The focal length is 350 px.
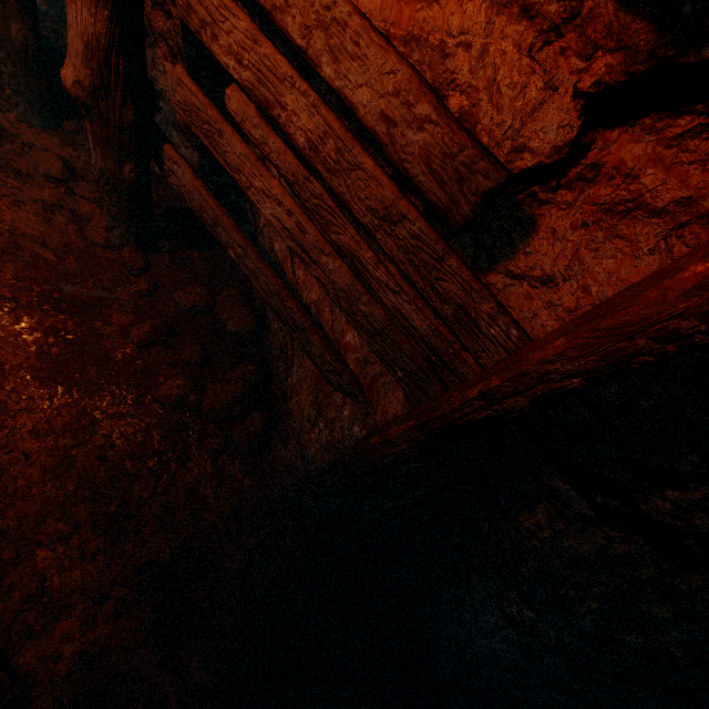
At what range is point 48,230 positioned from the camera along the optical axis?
2816 mm

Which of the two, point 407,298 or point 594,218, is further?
point 407,298

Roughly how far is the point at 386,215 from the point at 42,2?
5.34m

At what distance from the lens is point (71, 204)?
3.03 metres

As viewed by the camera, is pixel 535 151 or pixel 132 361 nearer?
pixel 535 151

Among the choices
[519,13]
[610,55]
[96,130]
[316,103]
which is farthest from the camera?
[96,130]

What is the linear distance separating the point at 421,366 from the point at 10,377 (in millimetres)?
2555

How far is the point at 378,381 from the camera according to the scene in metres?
2.06

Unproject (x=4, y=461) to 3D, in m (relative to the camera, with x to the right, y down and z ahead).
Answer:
(-2.05, 0.63, 2.08)

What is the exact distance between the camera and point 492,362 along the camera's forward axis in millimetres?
1417

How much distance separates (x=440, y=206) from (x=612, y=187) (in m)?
0.51

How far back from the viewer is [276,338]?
305 cm

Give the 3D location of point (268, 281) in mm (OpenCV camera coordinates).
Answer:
(-542, -458, 2238)

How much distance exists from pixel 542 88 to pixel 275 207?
4.22ft

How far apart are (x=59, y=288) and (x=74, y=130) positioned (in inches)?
74.5

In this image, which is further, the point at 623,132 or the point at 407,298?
the point at 407,298

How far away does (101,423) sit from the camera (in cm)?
238

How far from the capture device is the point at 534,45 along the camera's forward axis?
1.07 m

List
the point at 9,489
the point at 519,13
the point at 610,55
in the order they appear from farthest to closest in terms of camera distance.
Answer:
the point at 9,489, the point at 519,13, the point at 610,55

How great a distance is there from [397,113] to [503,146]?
0.39 metres

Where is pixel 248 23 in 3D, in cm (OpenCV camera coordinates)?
(-45, -139, 149)

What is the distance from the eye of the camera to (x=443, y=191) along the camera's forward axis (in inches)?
48.2

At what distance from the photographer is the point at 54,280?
2594mm
